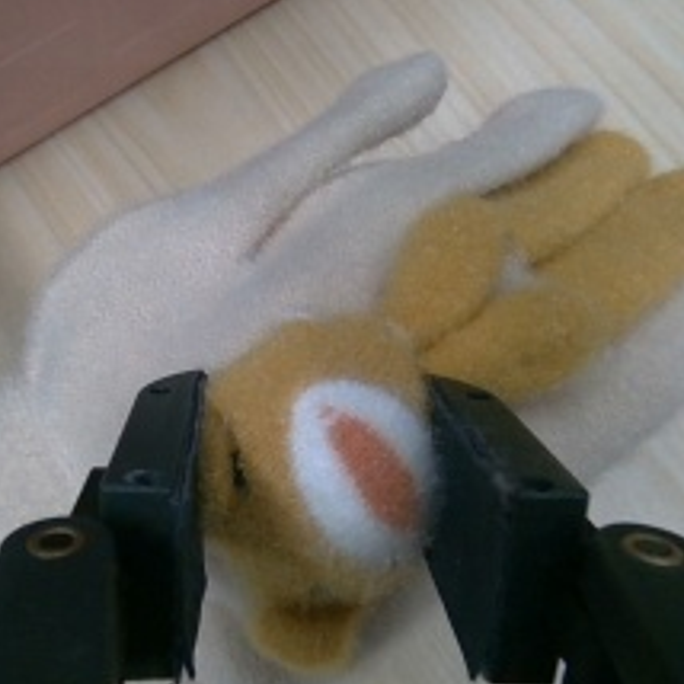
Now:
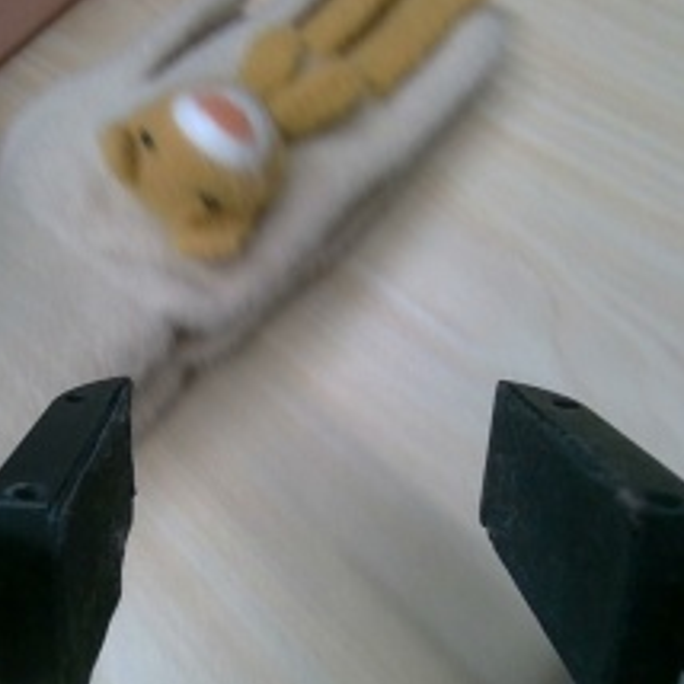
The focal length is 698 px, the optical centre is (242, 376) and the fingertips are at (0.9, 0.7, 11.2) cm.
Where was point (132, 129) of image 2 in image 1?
[219, 430]
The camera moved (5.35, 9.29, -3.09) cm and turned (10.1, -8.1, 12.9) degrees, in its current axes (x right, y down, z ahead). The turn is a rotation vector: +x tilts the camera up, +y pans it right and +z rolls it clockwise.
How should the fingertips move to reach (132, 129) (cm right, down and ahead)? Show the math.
In image 1: (219, 430)
Lens distortion: small
With the camera's turn undone = (219, 430) rotated by (-10.1, 8.1, -12.9) degrees = (346, 549)
Disparity in y = 549 - 129 = 420 px
Pixels from centre = 549 - 376 = 173 px
Depth = (focal length * move down - pixels from centre * move ahead) / disparity = (698 * 9.29 - 173 * (-3.09)) / 420 = (6484.42 - (-534.57)) / 420 = 7018.99 / 420 = 16.7 cm
Right of the camera = (x - centre x) * depth / focal length = (132 - 242) * 16.7 / 698 = -2.6 cm
Down from the camera = (y - centre y) * depth / focal length = (129 - 376) * 16.7 / 698 = -5.9 cm
From the fingertips = (right, down, depth) - fingertips = (-2.6, -5.9, 16.7) - (0.9, 0.7, 11.2) = (-3.5, -6.6, 5.5) cm
Would the fingertips close on that exact spot? no
